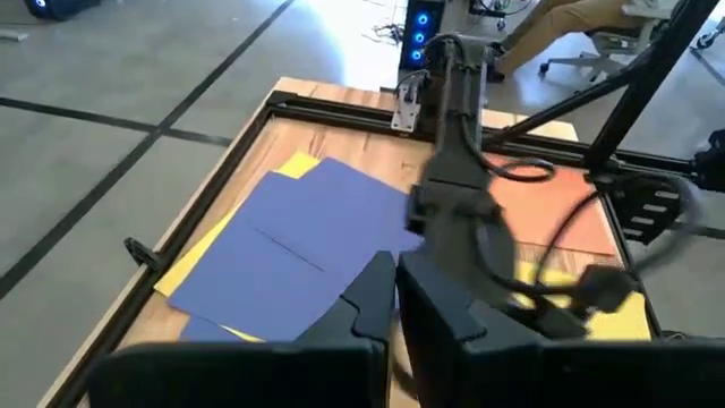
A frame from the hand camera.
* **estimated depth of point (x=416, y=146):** 0.808 m.
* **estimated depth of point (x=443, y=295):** 0.076 m.
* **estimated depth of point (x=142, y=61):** 2.481 m.
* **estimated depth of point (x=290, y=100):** 0.875 m.
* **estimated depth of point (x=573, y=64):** 2.630 m.
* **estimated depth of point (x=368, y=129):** 0.834 m.
